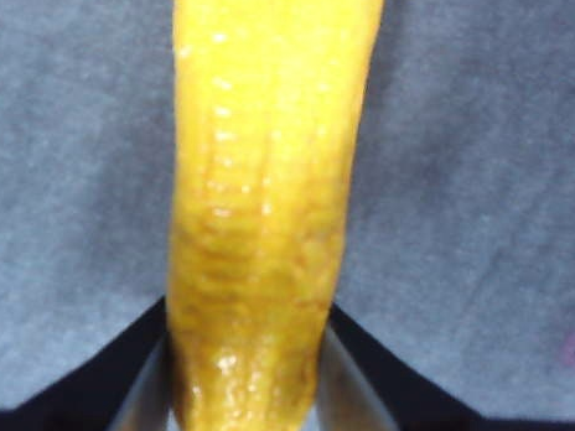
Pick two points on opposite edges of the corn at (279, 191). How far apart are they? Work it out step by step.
True size ≈ 3.3 cm
Opposite edges: (173, 190), (348, 192)
Apparent size = √((348 − 173)² + (192 − 190)²) = 175 px
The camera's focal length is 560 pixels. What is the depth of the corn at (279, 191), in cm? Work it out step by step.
Depth = focal length × true size ÷ apparent size = 560 × 3.3 ÷ 175 = 10.6 cm
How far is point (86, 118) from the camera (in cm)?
13.8
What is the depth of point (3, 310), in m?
0.14
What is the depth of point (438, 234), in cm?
13.8
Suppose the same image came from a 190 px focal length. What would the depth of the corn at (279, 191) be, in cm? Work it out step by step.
Depth = focal length × true size ÷ apparent size = 190 × 3.3 ÷ 175 = 3.6 cm
